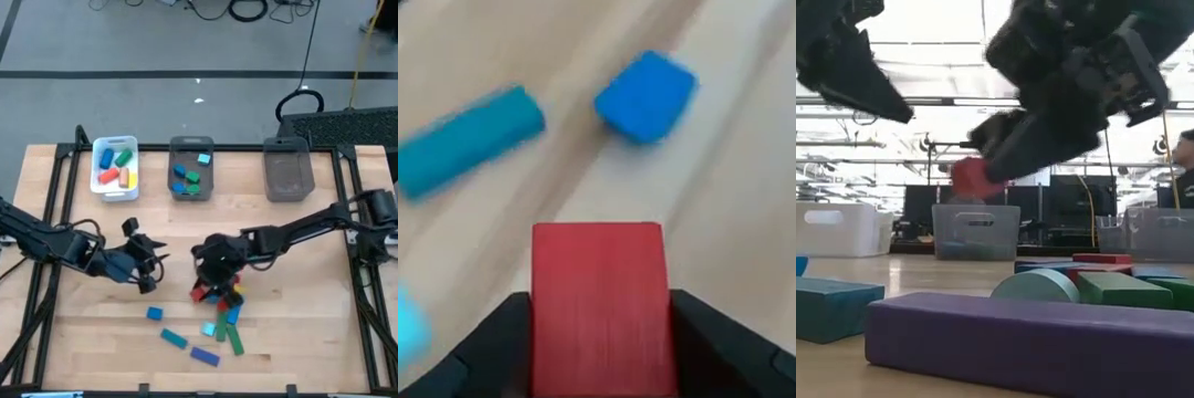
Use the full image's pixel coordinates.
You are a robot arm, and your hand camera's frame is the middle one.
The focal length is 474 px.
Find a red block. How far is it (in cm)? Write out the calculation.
Position in the image: (598, 311)
Edges: (531, 310), (670, 310)
Size in pixels = 670 − 531 = 139 px
True size ≈ 2.9 cm
Depth = focal length × true size ÷ size in pixels = 474 × 2.9 ÷ 139 = 9.9 cm
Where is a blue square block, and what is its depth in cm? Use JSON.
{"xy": [644, 92], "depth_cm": 21.0}
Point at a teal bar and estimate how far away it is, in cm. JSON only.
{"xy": [464, 140], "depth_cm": 21.3}
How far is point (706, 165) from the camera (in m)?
0.21
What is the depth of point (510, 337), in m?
0.08
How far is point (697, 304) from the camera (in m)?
0.10
